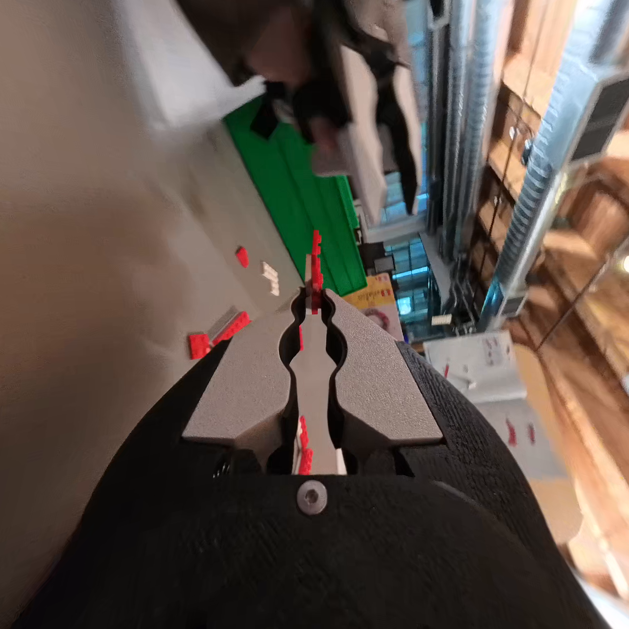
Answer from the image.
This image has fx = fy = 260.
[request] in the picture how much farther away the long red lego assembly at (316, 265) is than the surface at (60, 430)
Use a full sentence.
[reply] Seen from the camera, the long red lego assembly at (316, 265) lies further off than the surface at (60, 430) by about 5.0 centimeters.
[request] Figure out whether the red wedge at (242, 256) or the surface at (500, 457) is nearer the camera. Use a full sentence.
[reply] Of the surface at (500, 457) and the red wedge at (242, 256), the shallower in depth is the surface at (500, 457).
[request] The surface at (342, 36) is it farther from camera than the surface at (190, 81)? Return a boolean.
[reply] False
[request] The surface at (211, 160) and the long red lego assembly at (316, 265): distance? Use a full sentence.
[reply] From the surface at (211, 160) to the long red lego assembly at (316, 265) it is 18.1 centimeters.
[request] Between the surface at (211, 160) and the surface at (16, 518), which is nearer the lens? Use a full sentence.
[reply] Of the surface at (16, 518) and the surface at (211, 160), the shallower in depth is the surface at (16, 518).
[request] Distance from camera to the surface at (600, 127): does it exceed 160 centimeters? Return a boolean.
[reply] True
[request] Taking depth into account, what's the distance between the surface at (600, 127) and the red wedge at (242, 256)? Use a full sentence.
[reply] The distance of the surface at (600, 127) from the red wedge at (242, 256) is about 321.6 centimeters.
